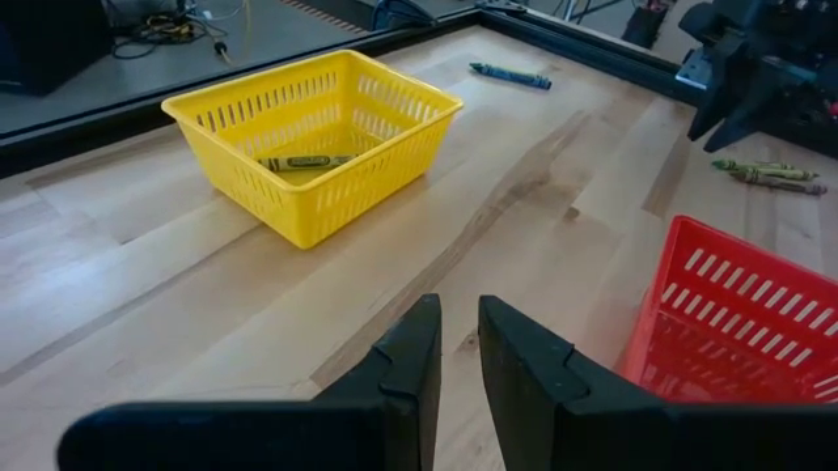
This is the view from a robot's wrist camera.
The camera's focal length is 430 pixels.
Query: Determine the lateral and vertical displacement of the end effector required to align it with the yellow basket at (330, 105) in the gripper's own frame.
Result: Left 83 millimetres, up 41 millimetres.
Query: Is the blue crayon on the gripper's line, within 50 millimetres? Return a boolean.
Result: False
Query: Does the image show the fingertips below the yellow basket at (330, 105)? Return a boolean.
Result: True.
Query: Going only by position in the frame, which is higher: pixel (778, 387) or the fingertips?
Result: The fingertips.
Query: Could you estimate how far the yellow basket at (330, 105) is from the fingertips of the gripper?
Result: 266 millimetres.
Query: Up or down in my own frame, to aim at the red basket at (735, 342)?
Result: Down.
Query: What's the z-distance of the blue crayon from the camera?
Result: 476 millimetres.
